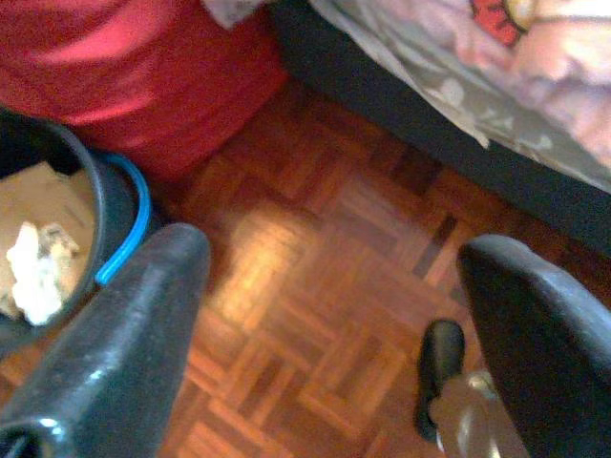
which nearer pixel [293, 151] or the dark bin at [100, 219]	The dark bin at [100, 219]
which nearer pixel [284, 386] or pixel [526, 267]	Pixel [526, 267]
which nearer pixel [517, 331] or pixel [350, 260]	Pixel [517, 331]
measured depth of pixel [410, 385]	642 millimetres
